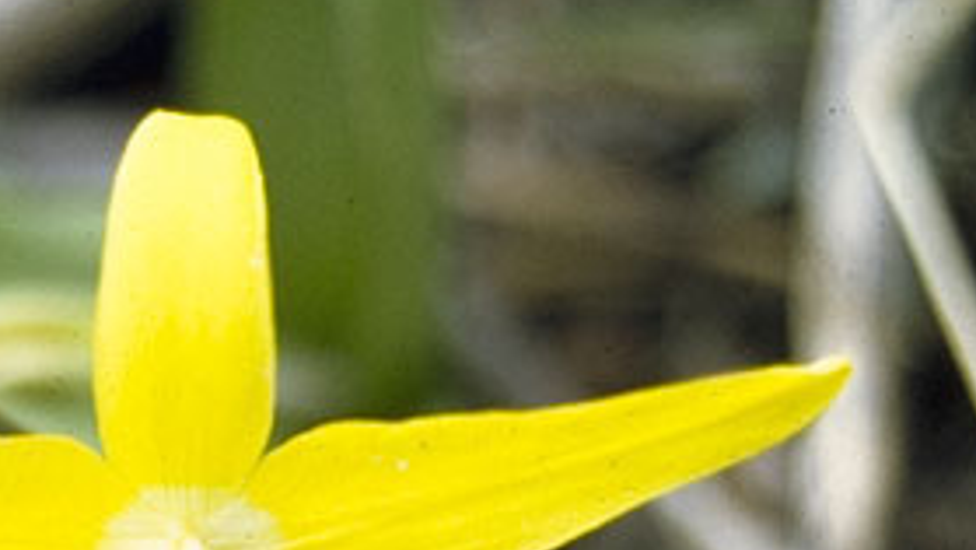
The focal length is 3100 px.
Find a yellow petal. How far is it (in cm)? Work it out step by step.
Location: (505, 481)
Edge pixels: (288, 537), (841, 383)
Apparent span = √((841 - 288)² + (537 - 383)²) = 574 px
Physical span ≈ 2.7 cm
Depth = focal length × physical span / apparent span = 3100 × 2.7 / 574 = 14.6 cm
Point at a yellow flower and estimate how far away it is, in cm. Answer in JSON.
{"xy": [236, 544], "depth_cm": 15.6}
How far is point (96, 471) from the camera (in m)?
0.15
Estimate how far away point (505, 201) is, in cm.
22.5
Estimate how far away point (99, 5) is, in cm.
21.9
